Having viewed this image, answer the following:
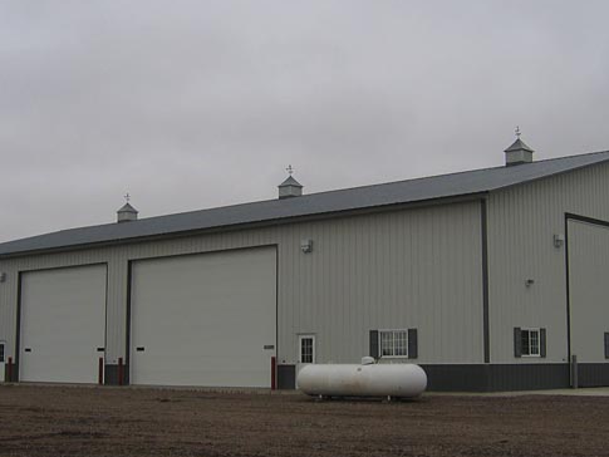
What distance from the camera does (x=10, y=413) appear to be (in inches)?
764

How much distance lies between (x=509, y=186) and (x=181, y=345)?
13.0m

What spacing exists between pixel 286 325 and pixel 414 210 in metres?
5.84

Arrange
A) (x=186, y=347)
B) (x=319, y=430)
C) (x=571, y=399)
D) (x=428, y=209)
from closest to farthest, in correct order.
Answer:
(x=319, y=430), (x=571, y=399), (x=428, y=209), (x=186, y=347)

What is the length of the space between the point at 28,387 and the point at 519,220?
17.3 m

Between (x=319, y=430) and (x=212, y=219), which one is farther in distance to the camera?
(x=212, y=219)

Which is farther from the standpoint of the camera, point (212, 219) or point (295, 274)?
point (212, 219)

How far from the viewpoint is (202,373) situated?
33.0m

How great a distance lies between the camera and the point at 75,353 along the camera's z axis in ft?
123

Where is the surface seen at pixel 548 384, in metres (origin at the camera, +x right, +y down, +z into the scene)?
(6.76, 4.34, 27.65)

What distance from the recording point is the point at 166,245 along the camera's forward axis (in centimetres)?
3491

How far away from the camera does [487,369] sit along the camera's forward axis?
25580 mm

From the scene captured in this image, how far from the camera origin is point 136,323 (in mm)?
35493

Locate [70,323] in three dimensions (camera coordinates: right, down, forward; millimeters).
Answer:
(-8789, 3568, 37951)

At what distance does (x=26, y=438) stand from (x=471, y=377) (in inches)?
555

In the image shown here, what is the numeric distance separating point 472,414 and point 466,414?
0.12 metres

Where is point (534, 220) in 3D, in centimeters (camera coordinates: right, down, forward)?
(647, -23, 2795)

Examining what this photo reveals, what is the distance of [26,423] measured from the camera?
17042mm

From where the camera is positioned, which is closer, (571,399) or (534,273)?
(571,399)

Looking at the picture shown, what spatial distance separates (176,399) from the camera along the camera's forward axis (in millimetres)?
24284

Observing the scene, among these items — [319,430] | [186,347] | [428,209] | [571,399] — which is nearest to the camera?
[319,430]

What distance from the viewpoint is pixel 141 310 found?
3542cm

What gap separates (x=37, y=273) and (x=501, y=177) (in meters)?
19.7
